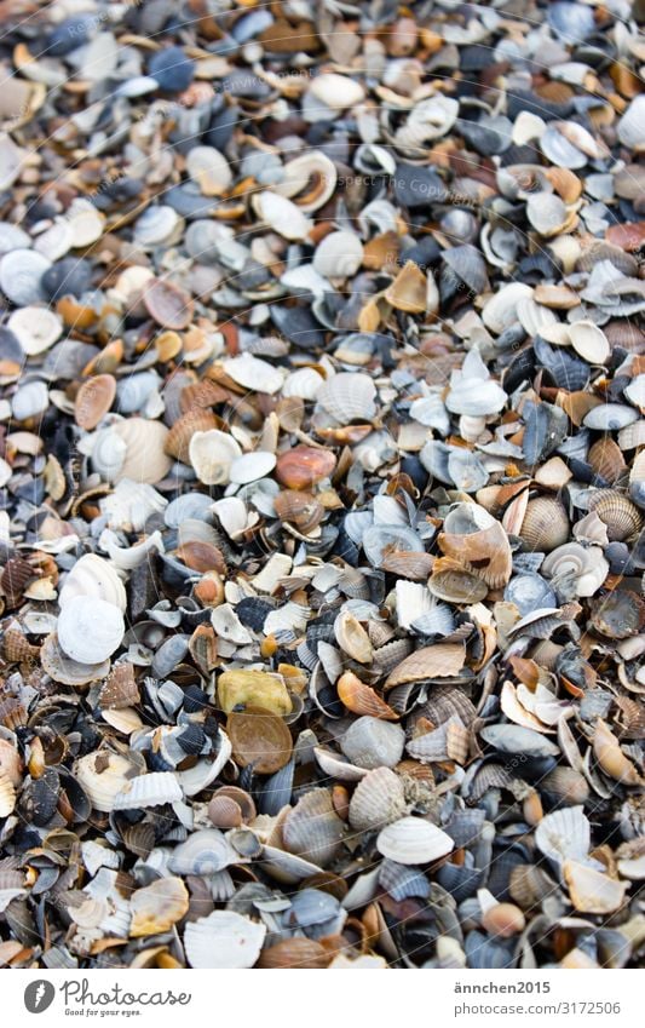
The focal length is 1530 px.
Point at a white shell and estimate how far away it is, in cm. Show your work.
Pixel: (223, 941)
Opposite edges: (184, 943), (264, 936)
Apparent span = sqrt((264 - 184)**2 + (943 - 936)**2) = 80 px
Real span ~ 2.7 cm
Distance from the camera = focal length * real span / apparent span = 1530 * 2.7 / 80 = 51.6 cm
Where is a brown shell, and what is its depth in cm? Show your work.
Pixel: (428, 664)
Opposite edges: (385, 683), (465, 652)
Apparent span = sqrt((465 - 385)**2 + (683 - 652)**2) = 86 px
Real span ~ 3.1 cm
Distance from the camera = focal length * real span / apparent span = 1530 * 3.1 / 86 = 55.2 cm
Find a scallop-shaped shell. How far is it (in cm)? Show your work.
Pixel: (314, 828)
Opposite edges: (314, 790), (316, 862)
Apparent span = sqrt((316 - 314)**2 + (862 - 790)**2) = 72 px
Real span ~ 2.6 cm
Distance from the camera = focal length * real span / apparent span = 1530 * 2.6 / 72 = 55.2 cm
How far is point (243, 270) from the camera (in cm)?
70.6
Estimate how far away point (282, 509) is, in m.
0.61
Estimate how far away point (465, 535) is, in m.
0.58
